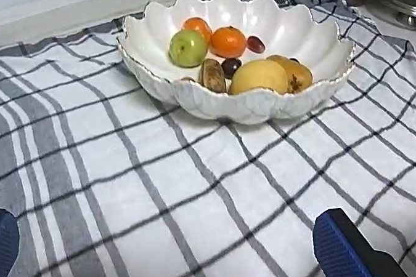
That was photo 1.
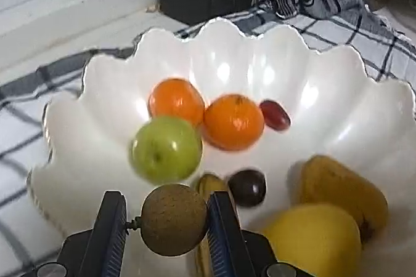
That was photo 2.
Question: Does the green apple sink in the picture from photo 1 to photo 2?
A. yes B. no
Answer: A

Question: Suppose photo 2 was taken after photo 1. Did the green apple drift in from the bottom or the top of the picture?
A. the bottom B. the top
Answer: B

